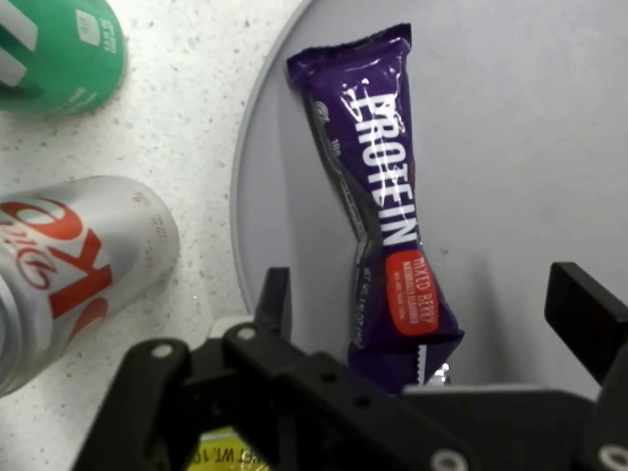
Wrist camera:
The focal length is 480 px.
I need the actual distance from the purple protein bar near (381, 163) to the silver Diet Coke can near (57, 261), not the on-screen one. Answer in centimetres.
11.1 centimetres.
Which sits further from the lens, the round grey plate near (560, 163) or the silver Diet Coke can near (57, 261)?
The round grey plate.
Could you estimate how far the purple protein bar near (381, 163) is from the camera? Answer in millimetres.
176 millimetres.
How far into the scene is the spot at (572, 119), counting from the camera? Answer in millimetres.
190 millimetres.
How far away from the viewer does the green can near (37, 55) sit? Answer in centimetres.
15.4 centimetres.
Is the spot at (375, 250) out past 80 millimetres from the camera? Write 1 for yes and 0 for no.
1
